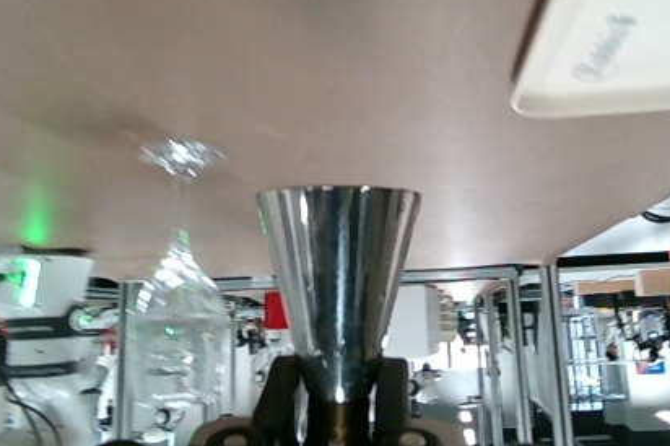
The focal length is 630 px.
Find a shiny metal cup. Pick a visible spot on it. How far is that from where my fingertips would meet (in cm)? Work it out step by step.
Where the fingertips would meet: pixel (337, 417), depth: about 16.4 cm
Shiny metal cup: pixel (337, 238), depth: about 13.7 cm
Forward = object depth - fingertip depth = 13.7 - 16.4 = -2.7 cm
Right of the fingertips: about 0.2 cm
Down from the fingertips: about -4.9 cm
Total distance = sqrt(forward^2 + right^2 + down^2) = sqrt((-2.7)^2 + 0.2^2 + (-4.9)^2) = 5.6 cm
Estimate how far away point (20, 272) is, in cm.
104.6
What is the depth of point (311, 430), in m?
0.14
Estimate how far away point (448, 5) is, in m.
0.29
